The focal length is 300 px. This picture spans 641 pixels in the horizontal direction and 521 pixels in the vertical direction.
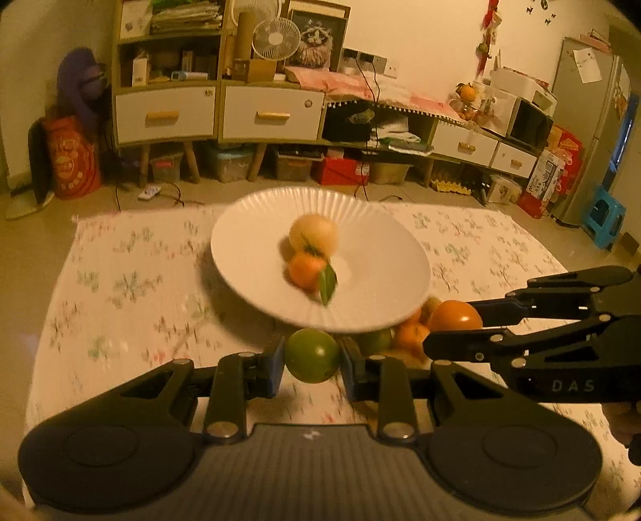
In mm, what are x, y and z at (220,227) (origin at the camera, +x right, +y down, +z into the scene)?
(-85, -44, 271)

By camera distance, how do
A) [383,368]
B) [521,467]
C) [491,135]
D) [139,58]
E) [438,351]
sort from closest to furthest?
[521,467] → [383,368] → [438,351] → [139,58] → [491,135]

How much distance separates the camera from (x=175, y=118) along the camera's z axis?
864 mm

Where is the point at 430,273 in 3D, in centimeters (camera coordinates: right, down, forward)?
(11.4, 0.0, 26.9)

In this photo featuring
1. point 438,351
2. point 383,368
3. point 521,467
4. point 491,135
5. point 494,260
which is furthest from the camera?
point 491,135

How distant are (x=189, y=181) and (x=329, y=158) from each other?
583mm

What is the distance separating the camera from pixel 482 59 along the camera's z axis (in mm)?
1182

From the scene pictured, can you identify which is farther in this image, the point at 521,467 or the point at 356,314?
the point at 356,314

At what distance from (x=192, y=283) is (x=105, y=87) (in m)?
1.031

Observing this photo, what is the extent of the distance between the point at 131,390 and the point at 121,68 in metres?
1.157

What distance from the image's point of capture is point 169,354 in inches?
8.04

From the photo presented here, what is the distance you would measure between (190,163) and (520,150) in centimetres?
178.6

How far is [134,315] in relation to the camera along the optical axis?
22.1 cm

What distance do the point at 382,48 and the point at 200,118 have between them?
36.47 inches

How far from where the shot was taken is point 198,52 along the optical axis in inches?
32.46

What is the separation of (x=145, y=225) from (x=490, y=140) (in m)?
1.642

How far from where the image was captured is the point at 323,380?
146mm

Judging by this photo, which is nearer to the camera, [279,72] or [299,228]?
[299,228]

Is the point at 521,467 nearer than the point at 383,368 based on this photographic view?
Yes

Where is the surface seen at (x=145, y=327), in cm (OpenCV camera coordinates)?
(-13.6, 4.4, 21.6)

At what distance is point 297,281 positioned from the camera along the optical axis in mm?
266

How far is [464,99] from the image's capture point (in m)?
1.287

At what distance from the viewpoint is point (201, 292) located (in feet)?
0.837
